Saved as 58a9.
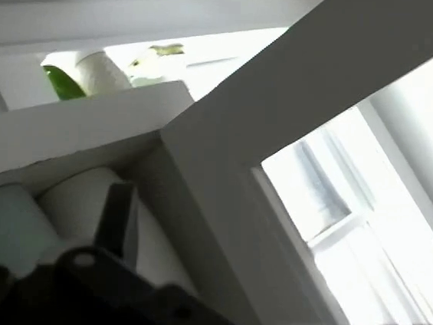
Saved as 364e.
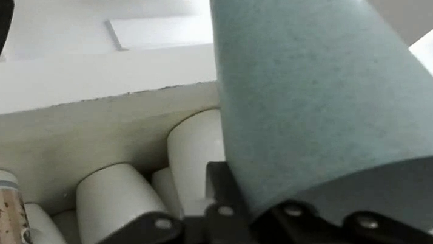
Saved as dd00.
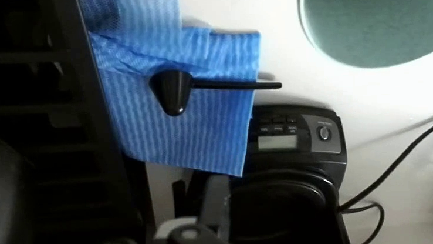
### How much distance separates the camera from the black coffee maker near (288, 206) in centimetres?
44.3

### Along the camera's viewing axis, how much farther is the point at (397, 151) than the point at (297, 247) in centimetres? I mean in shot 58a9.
120.4

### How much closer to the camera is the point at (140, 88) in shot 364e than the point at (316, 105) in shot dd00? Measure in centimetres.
6.8

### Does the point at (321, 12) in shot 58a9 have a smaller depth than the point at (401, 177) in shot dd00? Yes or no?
yes

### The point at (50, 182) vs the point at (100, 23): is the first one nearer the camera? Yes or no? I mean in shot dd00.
no

